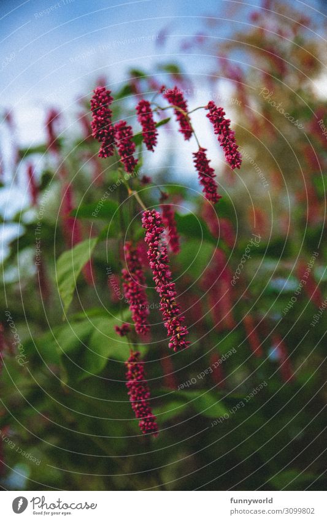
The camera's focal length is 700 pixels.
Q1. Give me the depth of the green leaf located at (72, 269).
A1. Estimated at 0.496 meters.

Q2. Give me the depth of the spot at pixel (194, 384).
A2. Estimated at 0.659 meters.

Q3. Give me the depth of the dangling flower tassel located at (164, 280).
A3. Estimated at 0.409 meters.

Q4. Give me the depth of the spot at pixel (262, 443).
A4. Estimated at 0.603 meters.

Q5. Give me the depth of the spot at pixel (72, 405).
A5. Estimated at 0.575 meters.

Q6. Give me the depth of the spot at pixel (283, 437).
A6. Estimated at 0.616 meters.

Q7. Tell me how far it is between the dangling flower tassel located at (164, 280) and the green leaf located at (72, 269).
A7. Approximately 0.109 meters.

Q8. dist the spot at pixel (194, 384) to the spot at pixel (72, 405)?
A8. Roughly 0.134 meters in a straight line.

